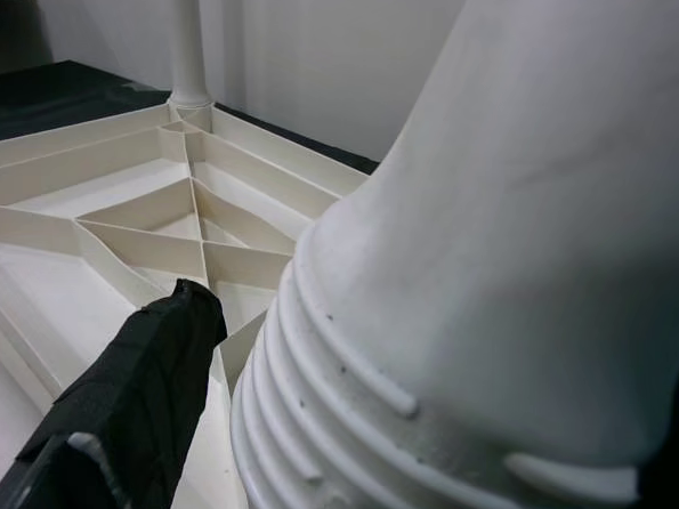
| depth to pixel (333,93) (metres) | 0.541 |
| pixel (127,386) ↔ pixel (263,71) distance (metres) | 0.559 |
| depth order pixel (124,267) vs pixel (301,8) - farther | pixel (301,8) |
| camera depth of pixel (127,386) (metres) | 0.064 |
